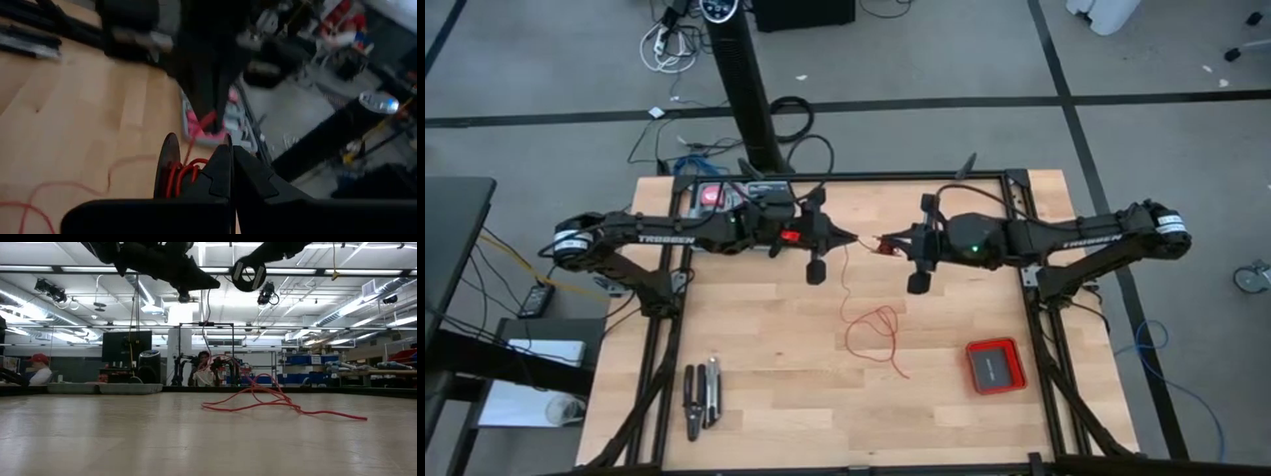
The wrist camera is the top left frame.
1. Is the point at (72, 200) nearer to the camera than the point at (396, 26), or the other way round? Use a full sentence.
Between the point at (396, 26) and the point at (72, 200), the one that comes first in depth is the point at (72, 200).
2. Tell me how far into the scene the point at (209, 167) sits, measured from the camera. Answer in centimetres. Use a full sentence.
From the lens, the point at (209, 167) is about 7.6 cm away.
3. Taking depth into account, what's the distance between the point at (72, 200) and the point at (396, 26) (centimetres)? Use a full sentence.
The point at (396, 26) lies at a distance from the point at (72, 200) of about 556.9 cm.
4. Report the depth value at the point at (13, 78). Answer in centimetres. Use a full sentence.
In this image, the depth of the point at (13, 78) is roughly 37.3 cm.
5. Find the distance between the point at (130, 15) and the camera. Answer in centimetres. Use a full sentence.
The distance between the lens and the point at (130, 15) is 16.1 cm.
